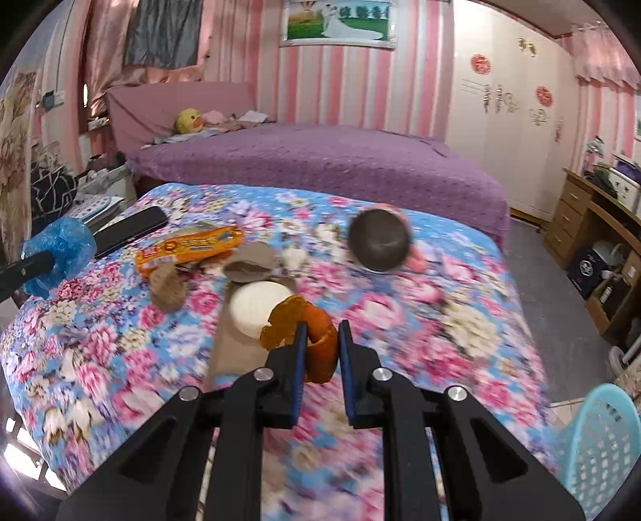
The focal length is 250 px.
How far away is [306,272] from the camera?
0.925 feet

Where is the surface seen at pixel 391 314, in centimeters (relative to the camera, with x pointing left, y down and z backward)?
(-6.9, 5.1, -23.4)

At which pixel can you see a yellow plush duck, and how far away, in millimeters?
(188, 120), 1484 millimeters

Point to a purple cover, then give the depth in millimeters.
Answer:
(320,160), 930 millimeters

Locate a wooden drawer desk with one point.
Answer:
(589, 216)

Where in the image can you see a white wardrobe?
(512,112)

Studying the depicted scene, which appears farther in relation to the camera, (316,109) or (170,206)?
(316,109)

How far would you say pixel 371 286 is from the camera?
0.875 ft

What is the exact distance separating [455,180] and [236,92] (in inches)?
102.65

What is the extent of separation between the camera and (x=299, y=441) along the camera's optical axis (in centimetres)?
13.4

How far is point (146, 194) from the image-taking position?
46.9 centimetres

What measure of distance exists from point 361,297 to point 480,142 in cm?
234.5

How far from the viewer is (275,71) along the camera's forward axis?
2.284m

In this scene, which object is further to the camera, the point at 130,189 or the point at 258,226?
the point at 130,189

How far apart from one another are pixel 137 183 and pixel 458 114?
2554 millimetres

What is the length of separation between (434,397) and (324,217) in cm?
33.5

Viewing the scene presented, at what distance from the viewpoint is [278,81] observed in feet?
7.720

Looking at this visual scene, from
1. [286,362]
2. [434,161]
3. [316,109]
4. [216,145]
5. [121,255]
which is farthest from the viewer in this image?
[316,109]

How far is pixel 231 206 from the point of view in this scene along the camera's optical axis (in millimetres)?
405

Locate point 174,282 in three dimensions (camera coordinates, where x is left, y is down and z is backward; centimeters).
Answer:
(14.6, 1.9, -21.5)

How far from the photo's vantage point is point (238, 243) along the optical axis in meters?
0.302
